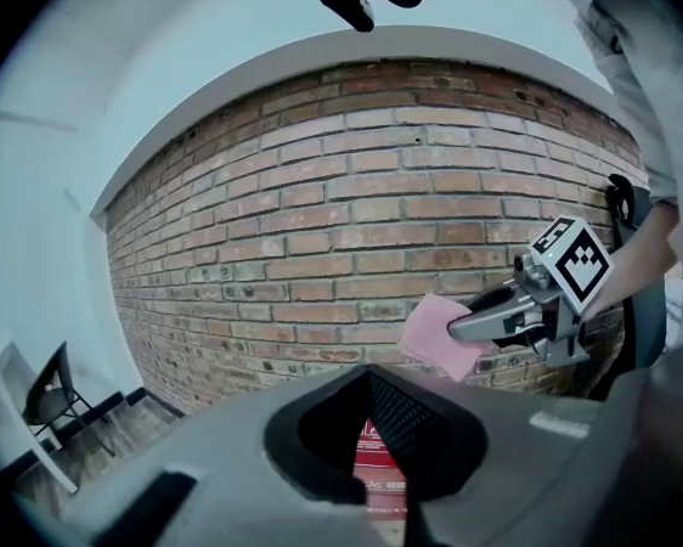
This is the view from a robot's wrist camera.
Of pixel column 405, row 254 and pixel column 192, row 269, which lies nearer to the camera? Tell me briefly.
Pixel column 405, row 254, by the look of it.
Determine whether pixel column 393, row 445 is positioned farther from the camera than pixel column 480, row 373. Reply YES or NO.
NO.
Depth estimate for pixel column 475, row 320, please. Tell me briefly.
I'd say 16.8 cm.
Pixel column 246, row 193 is how far from the camera? Tell me briefly.
46.8 cm or so.
Compute the depth of pixel column 287, row 377 in camera coordinates. Tell me briefly.
51.9 cm, roughly.
Let me check the distance from pixel column 287, row 377 to pixel column 246, row 193. Tell me briefly.
Looks like 55.3 cm.
